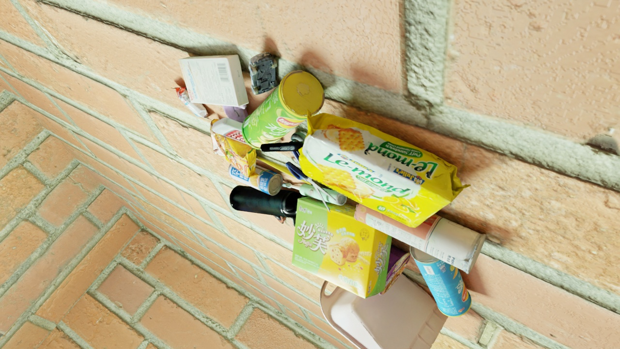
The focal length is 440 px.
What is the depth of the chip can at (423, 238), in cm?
77.0
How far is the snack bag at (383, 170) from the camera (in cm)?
67.8
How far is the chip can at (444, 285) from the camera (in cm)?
86.9
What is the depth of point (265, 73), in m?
0.683
